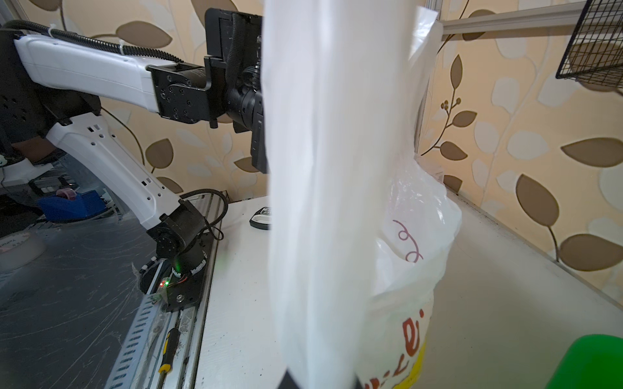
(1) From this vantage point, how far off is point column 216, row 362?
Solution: ~35.1 cm
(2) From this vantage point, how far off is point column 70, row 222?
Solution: ~67.9 cm
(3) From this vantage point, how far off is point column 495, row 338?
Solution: ~35.0 cm
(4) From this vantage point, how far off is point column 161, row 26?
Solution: ~53.5 cm
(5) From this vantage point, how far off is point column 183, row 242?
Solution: ~42.8 cm
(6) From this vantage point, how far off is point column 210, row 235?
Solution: ~58.6 cm
